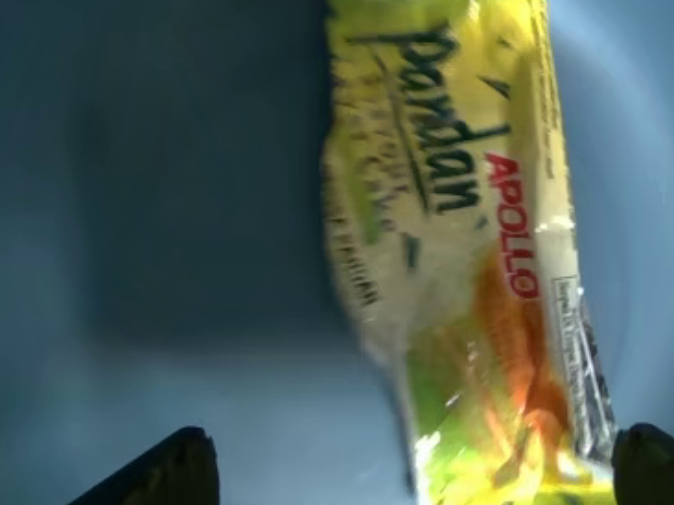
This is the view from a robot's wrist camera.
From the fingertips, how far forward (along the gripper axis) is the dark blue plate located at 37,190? 3.6 cm
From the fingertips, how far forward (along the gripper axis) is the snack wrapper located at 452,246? 3.7 cm
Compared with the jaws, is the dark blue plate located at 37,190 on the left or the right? Left
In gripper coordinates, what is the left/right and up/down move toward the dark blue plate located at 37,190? Left 7.1 cm, up 3.2 cm
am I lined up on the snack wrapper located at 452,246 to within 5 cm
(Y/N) Y
